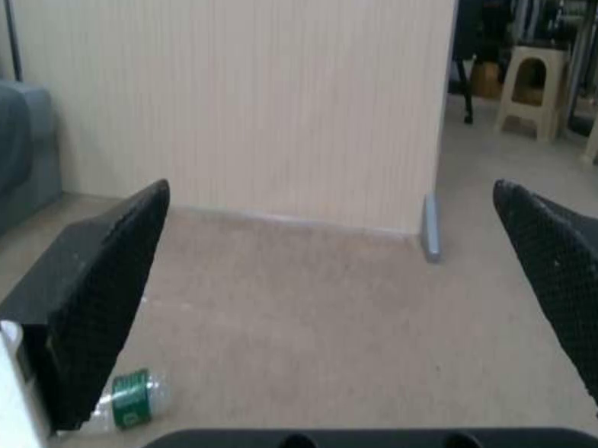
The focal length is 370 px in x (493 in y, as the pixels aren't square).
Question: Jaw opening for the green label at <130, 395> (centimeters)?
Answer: 5.6 centimeters.

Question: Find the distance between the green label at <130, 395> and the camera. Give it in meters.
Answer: 0.606 meters.

